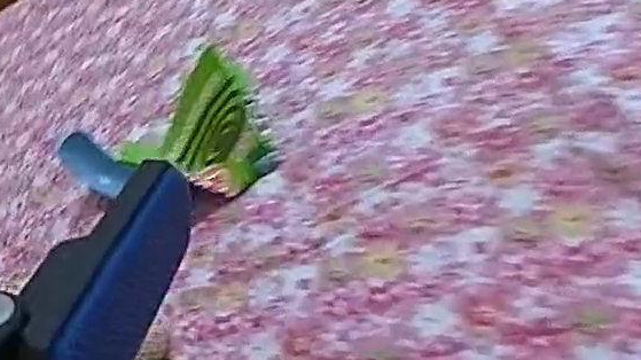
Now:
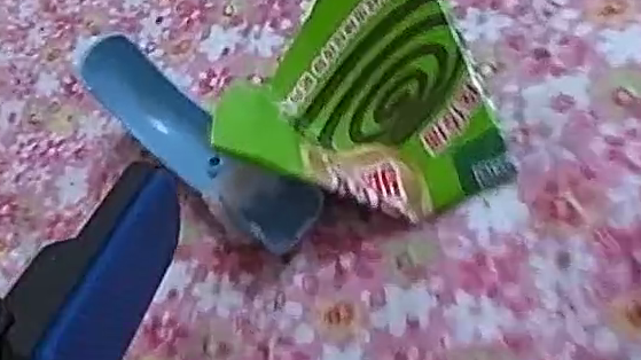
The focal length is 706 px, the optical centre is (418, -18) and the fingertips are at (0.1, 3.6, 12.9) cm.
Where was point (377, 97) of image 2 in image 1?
[213, 139]
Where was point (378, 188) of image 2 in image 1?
[216, 184]
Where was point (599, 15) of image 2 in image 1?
[323, 77]
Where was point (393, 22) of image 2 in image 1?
[217, 98]
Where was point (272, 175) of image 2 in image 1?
[187, 181]
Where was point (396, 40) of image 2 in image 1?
[219, 107]
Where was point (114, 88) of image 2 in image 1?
[79, 163]
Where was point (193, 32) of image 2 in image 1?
[123, 132]
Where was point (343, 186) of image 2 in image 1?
[200, 185]
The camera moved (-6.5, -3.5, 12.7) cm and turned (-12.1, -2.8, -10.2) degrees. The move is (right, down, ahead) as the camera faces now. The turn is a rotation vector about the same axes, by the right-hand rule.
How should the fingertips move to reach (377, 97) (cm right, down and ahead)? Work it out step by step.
Match in image 1: (213, 139)
Lens distortion: small
Without the rotation = (213, 139) rotated by (12.1, 2.8, 10.2) degrees = (243, -47)
Disparity in y = -47 - 97 = -144 px
Pixels from centre = -47 - (-18) = -29 px
Depth = (focal length * move down - pixels from centre * move ahead) / disparity = (706 * (-3.5) - (-29) * 12.7) / (-144) = (-2471 - (-368.3)) / (-144) = -2102.7 / (-144) = 14.6 cm
Right of the camera = (x - centre x) * depth / focal length = (377 - 418) * 14.6 / 706 = -0.8 cm
Down from the camera = (y - centre y) * depth / focal length = (97 - (-18)) * 14.6 / 706 = 2.4 cm
Offset = (right, down, depth) - fingertips = (-0.8, 2.4, 14.6) - (0.1, 3.6, 12.9) = (-0.9, -1.2, 1.7) cm
Between the fingers? no
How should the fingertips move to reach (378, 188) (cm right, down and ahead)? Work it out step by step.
Match in image 1: (216, 184)
Lens distortion: large, but it mostly cancels out here
Without the rotation = (216, 184) rotated by (12.1, 2.8, 10.2) degrees = (240, -5)
Disparity in y = -5 - 188 = -193 px
Pixels from centre = -5 - (-18) = 13 px
Depth = (focal length * move down - pixels from centre * move ahead) / disparity = (706 * (-3.5) - 13 * 12.7) / (-193) = (-2471 - 165.1) / (-193) = -2636.1 / (-193) = 13.7 cm
Right of the camera = (x - centre x) * depth / focal length = (378 - 418) * 13.7 / 706 = -0.8 cm
Down from the camera = (y - centre y) * depth / focal length = (188 - (-18)) * 13.7 / 706 = 4.0 cm
Offset = (right, down, depth) - fingertips = (-0.8, 4.0, 13.7) - (0.1, 3.6, 12.9) = (-0.9, 0.4, 0.8) cm
Between the fingers? maybe
